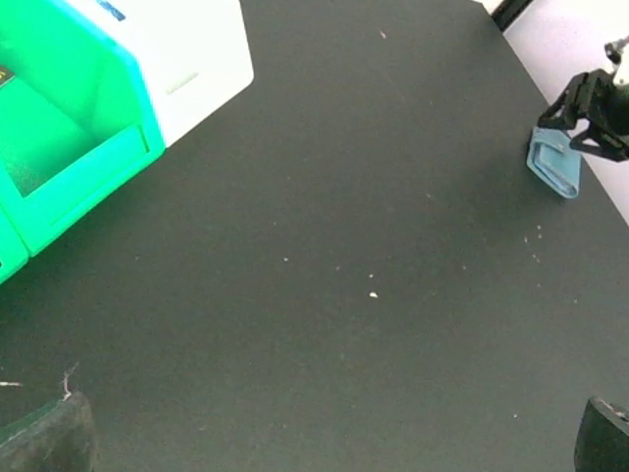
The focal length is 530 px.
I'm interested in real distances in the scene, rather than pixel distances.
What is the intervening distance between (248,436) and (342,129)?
31.1 cm

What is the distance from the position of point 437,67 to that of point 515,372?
0.409 meters

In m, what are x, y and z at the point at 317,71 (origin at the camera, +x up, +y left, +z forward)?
(0.171, -0.003, 0.551)

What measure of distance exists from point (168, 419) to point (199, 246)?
0.121 meters

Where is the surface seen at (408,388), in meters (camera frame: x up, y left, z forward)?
(-0.116, -0.072, 0.396)

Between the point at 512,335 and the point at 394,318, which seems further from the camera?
the point at 512,335

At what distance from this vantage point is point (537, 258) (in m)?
0.570

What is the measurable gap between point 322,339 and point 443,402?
0.367 ft

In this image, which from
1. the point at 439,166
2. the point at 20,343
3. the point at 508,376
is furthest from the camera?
the point at 439,166

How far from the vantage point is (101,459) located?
277mm

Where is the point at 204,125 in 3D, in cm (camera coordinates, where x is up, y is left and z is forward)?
(9.0, 9.0, 43.6)

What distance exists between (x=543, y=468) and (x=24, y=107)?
18.81 inches

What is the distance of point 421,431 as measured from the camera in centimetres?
38.2

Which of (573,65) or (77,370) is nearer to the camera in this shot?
(77,370)

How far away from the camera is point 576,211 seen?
672mm

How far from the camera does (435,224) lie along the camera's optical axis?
0.514 meters

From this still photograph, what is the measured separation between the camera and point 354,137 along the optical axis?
0.524m

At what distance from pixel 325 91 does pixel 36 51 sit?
0.272 m

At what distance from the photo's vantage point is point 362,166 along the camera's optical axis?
50.6cm

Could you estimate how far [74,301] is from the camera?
0.314m

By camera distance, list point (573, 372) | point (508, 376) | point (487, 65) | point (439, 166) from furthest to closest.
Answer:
point (487, 65)
point (439, 166)
point (573, 372)
point (508, 376)

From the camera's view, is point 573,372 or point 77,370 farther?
point 573,372

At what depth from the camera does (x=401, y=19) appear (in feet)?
2.327
